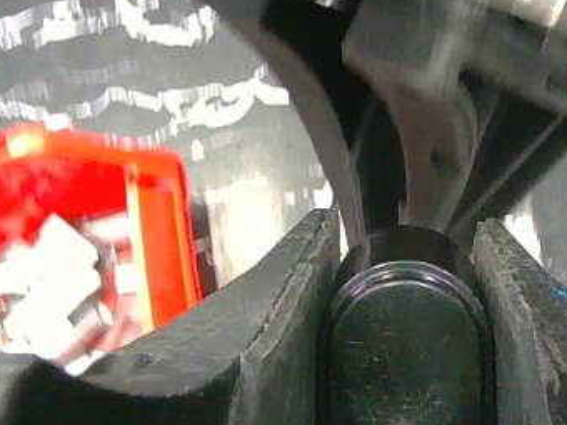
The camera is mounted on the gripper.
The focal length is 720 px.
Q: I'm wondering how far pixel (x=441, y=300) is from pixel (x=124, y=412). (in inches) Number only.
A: 3
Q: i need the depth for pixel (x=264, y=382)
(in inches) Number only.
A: 3
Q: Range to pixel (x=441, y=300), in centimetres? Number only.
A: 11
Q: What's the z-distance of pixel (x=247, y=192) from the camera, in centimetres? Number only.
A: 36
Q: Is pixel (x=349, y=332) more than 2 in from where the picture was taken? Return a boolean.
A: True
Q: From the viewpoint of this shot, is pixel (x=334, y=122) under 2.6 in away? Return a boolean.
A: False
